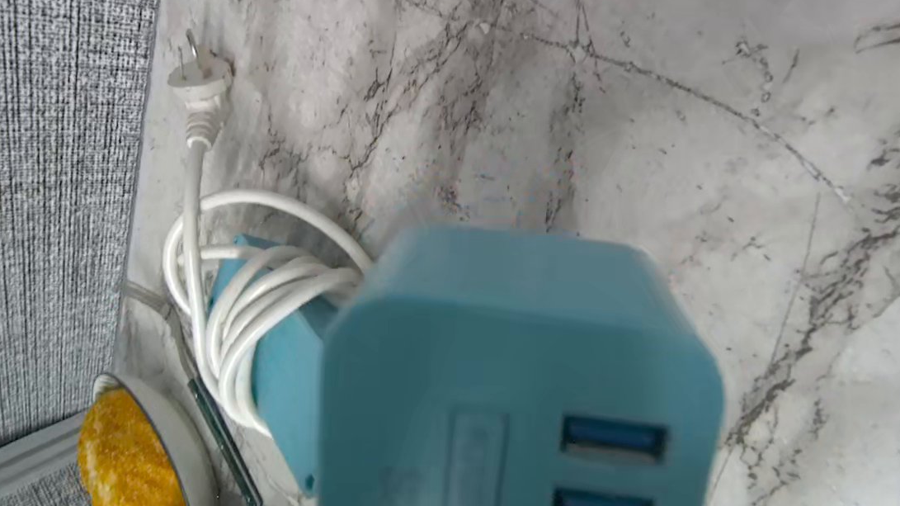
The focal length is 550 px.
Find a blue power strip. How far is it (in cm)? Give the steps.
Pixel: (523, 394)
Edge pixels: (319, 482), (703, 499)
Apparent size = √((703 − 319)² + (499 − 482)²) = 384 px
True size ≈ 5.1 cm
Distance from the camera = focal length × true size ÷ apparent size = 550 × 5.1 ÷ 384 = 7.3 cm
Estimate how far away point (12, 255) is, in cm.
45.7
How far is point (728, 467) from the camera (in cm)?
20.1
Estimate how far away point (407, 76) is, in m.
0.256
